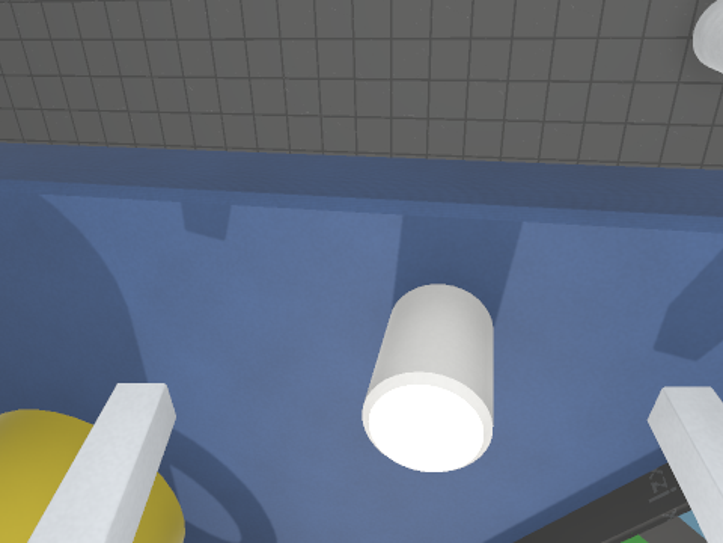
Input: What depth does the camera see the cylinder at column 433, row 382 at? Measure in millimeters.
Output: I'd estimate 79 millimeters.
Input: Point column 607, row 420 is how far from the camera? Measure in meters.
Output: Roughly 0.110 meters.
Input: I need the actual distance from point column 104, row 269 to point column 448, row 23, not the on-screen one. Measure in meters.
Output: Straight line: 0.743 meters.
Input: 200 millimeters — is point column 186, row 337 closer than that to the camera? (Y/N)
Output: Y.
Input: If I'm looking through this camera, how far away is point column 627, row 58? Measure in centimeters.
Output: About 73.2 centimeters from the camera.
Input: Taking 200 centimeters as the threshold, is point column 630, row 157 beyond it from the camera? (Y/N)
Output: N.
